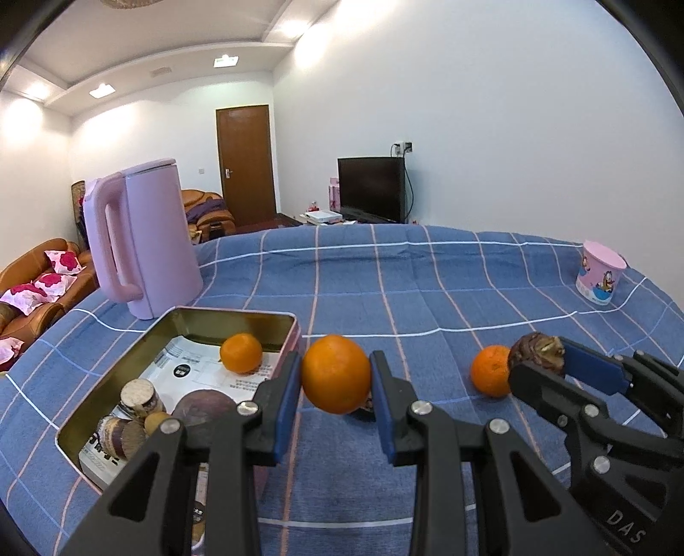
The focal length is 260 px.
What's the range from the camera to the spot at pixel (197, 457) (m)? approximately 0.062 meters
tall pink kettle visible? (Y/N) Y
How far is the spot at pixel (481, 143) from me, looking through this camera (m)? approximately 1.024 meters
